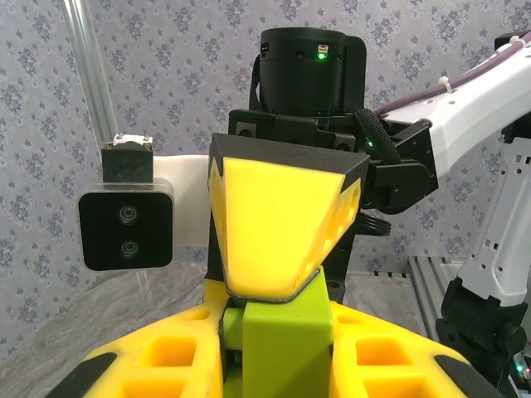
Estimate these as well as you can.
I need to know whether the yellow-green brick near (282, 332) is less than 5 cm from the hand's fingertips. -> Yes.
